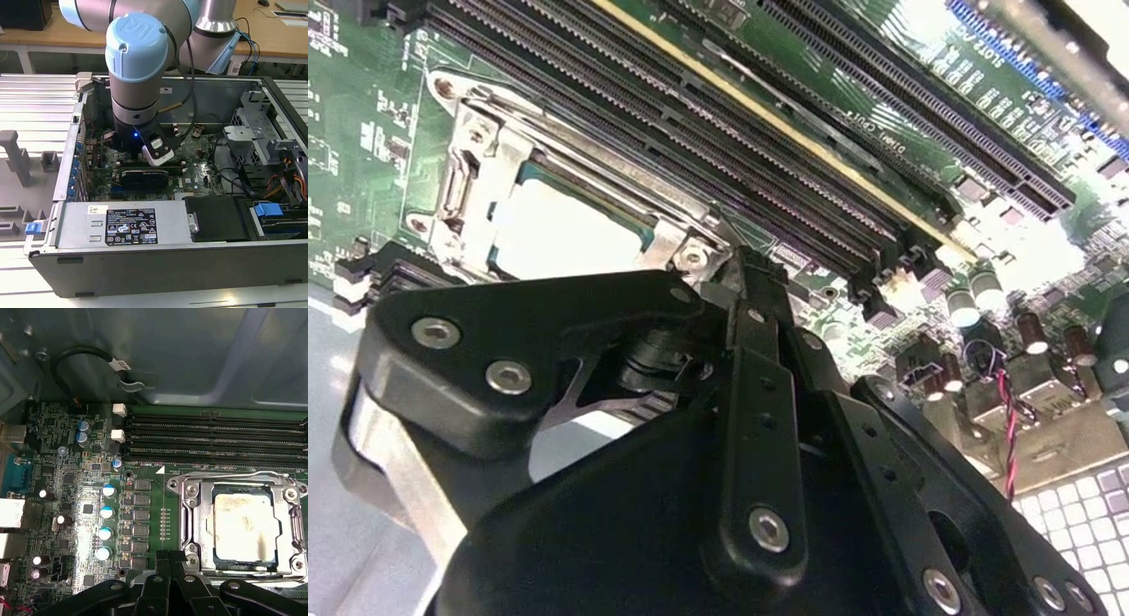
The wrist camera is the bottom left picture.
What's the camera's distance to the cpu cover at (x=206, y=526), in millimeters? 169 millimeters.
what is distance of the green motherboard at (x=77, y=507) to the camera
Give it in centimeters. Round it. 18 centimeters.
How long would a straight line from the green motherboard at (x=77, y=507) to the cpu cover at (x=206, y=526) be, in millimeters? 89 millimeters.
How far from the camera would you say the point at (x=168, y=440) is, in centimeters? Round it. 19 centimeters.
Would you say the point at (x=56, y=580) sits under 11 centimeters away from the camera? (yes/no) No.
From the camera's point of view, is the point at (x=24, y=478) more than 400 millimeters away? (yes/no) No.
